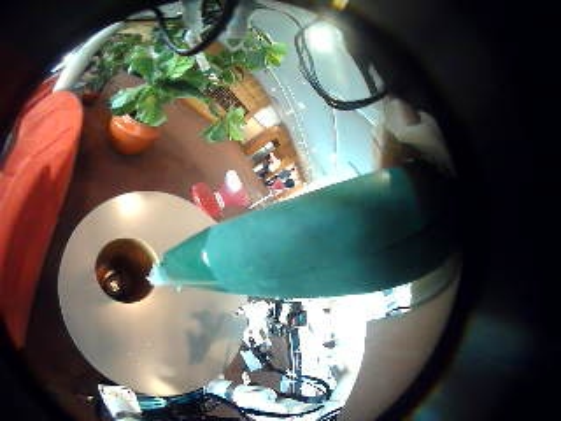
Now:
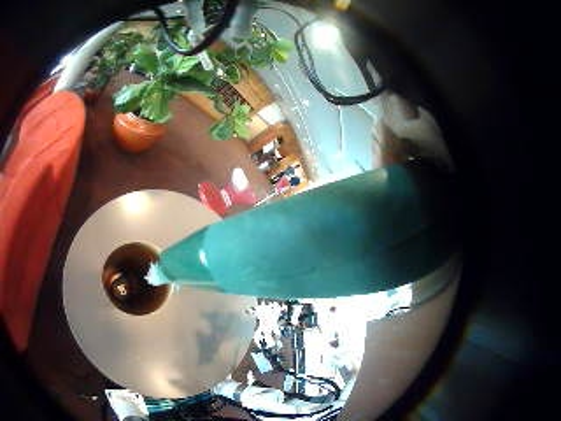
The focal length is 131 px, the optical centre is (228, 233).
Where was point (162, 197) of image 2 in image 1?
[156, 198]
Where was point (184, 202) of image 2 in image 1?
[178, 204]
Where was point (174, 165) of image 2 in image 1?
[169, 167]
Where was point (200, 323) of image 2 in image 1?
[191, 322]
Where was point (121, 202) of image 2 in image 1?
[117, 202]
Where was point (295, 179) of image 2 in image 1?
[290, 182]
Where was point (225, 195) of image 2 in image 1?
[218, 197]
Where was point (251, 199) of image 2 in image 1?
[245, 201]
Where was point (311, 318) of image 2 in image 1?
[299, 316]
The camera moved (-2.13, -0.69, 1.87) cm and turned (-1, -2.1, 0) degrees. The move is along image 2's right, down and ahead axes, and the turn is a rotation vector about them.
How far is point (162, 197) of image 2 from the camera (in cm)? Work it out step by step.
In image 1: (156, 198)
Lens distortion: too large to triangulate
Depth ≈ 54.3 cm
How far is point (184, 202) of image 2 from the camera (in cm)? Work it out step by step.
In image 1: (178, 204)
Lens distortion: small
Corrected for the turn = (178, 204) rotated by (1, 2.1, 0) degrees = (183, 202)
Parallax in x = 183 - 184 = -1 px, too small to triangulate
Depth ≈ 63.7 cm
